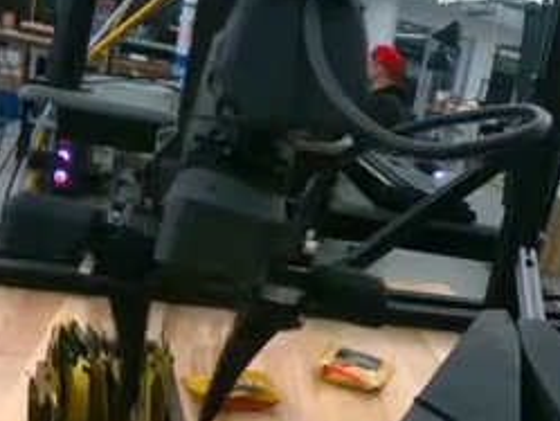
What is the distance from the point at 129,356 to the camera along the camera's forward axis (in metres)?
0.42

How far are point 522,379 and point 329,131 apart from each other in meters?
0.23

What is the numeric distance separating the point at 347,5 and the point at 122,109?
0.71m

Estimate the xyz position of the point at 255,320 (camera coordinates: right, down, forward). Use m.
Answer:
(-0.010, 0.055, 0.376)

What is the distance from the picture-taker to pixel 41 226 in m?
0.38

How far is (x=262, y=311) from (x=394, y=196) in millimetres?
685

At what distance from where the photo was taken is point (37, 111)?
111.2 centimetres

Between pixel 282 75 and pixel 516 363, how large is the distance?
23.6 centimetres

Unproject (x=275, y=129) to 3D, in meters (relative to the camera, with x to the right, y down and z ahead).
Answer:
(0.000, -0.034, 0.311)

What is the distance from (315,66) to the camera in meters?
0.30

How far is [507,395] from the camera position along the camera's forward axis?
0.244 feet

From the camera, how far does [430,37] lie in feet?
15.67

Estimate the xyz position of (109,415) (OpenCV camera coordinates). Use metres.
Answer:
(-0.085, 0.106, 0.407)

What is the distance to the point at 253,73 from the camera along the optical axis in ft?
1.00

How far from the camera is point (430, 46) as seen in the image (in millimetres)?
4782

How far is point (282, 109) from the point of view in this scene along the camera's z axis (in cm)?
30.6
